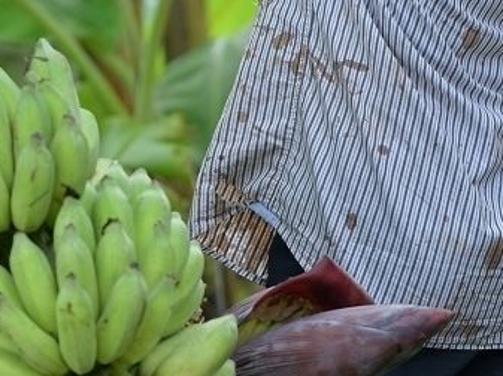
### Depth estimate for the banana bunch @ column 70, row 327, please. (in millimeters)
About 2502 mm.

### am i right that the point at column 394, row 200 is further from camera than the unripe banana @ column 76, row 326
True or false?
True

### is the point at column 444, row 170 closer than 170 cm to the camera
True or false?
False

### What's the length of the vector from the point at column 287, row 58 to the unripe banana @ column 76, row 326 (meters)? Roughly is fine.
About 0.68 m.

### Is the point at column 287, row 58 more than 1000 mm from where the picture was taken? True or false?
True

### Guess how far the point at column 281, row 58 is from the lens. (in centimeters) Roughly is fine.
Estimated at 309 cm.

